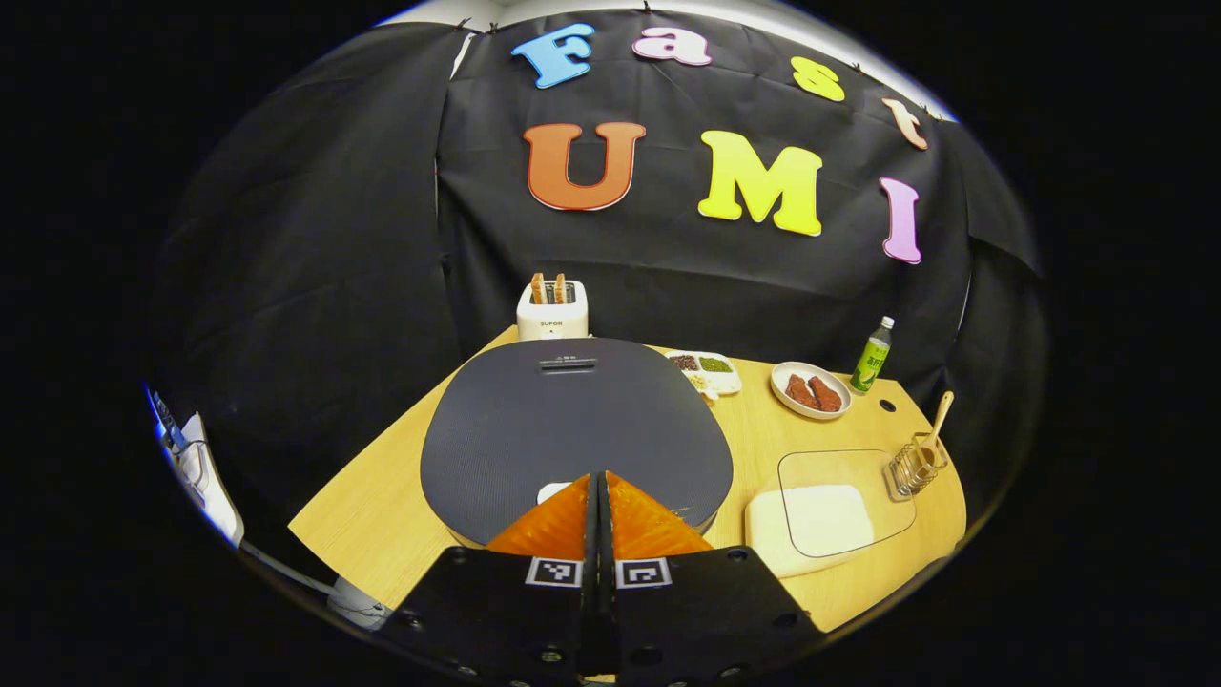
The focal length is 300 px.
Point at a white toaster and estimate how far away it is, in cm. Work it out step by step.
Pixel: (552, 310)
Opposite edges: (517, 307), (588, 304)
Size in the image = sqrt((588 - 517)^2 + (307 - 304)^2) = 71 px
Actual size: about 12.7 cm
Depth = focal length * actual size / size in the image = 300 * 12.7 / 71 = 53.7 cm
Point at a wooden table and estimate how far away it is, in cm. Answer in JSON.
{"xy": [382, 506], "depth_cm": 24.7}
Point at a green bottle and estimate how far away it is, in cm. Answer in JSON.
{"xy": [870, 355], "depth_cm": 47.7}
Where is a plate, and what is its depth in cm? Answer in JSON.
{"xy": [811, 389], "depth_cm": 54.0}
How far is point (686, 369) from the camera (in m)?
0.60
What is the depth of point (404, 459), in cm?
32.7
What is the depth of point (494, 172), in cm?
65.5
